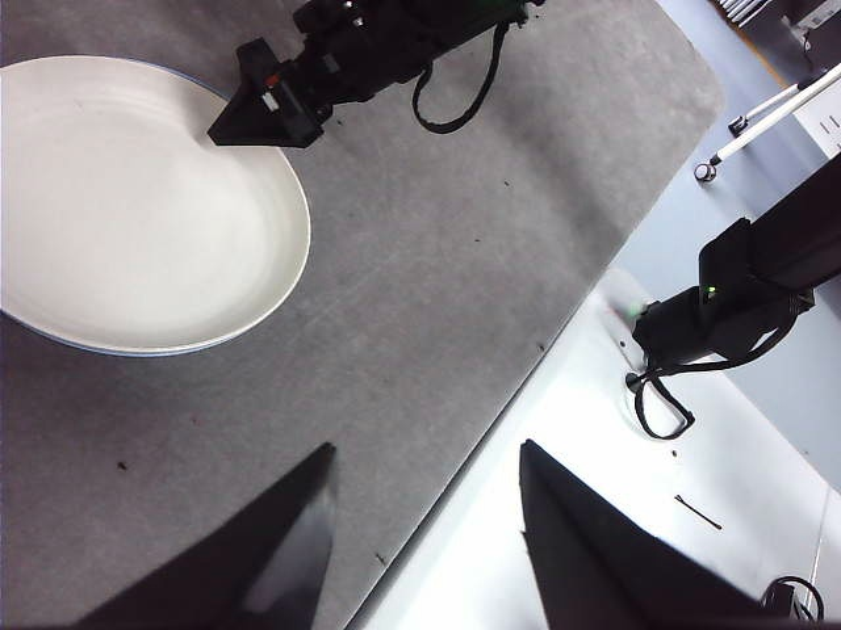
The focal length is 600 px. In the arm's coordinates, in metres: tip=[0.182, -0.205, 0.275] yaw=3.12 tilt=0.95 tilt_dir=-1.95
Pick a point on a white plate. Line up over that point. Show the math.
White plate: pixel (132, 211)
Going straight down, the gripper lands at: (228, 577)
Offset right in the picture ≈ -0.091 m
Offset up in the picture ≈ 0.189 m
Picture right, in the arm's axes = (cos(yaw), sin(yaw)) = (cos(3.12), sin(3.12)) = (-1.000, 0.022)
Picture up, in the arm's axes = (-sin(yaw), cos(yaw)) = (-0.022, -1.000)
Move = offset right × picture right + offset up × picture up = -0.091 × (-1.000, 0.022) + 0.189 × (-0.022, -1.000) = (0.087, -0.191) m
Target = tip + move = (0.182, -0.205) + (0.087, -0.191) = (0.269, -0.396) m
Distance to move = √(0.087² + (-0.191)²) = 0.210 m
Lined up before the move (within 0.02 m)? 0.210 ≥ 0.02, so no
